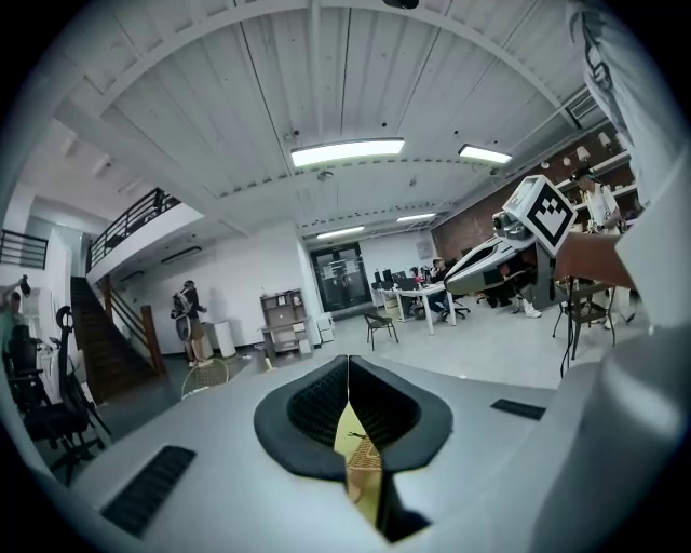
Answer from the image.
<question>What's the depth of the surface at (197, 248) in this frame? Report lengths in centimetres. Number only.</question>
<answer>256.9</answer>
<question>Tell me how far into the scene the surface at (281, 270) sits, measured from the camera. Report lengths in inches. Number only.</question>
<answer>129.1</answer>
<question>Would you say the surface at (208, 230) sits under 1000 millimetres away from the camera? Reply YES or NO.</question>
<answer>NO</answer>
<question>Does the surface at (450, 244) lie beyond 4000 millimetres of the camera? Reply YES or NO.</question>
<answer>YES</answer>
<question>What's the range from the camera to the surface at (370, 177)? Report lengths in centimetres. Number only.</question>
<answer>260.0</answer>
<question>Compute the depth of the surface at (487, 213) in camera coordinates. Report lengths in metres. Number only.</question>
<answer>3.477</answer>
